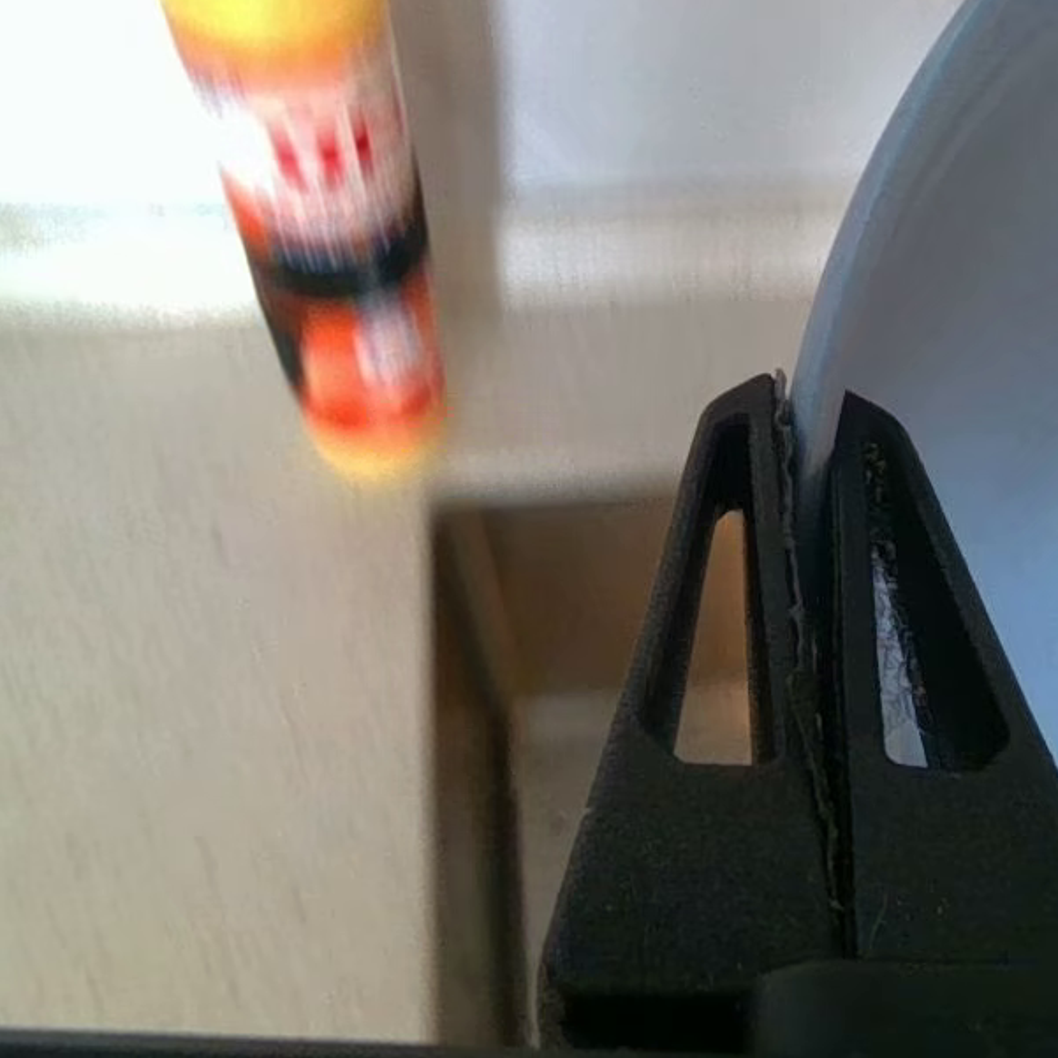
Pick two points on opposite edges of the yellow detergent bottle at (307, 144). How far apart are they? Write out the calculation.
Real size ≈ 5.4 cm
Edges: (217, 160), (406, 128)
Size in the image = sqrt((406 - 217)^2 + (160 - 128)^2) = 192 px
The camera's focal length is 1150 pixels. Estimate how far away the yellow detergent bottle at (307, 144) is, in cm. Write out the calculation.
Depth = focal length * real size / size in the image = 1150 * 5.4 / 192 = 32.3 cm
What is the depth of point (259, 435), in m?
0.424
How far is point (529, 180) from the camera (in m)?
0.440
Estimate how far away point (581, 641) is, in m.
0.526
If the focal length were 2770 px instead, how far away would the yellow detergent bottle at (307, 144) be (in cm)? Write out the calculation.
Depth = focal length * real size / size in the image = 2770 * 5.4 / 192 = 77.9 cm
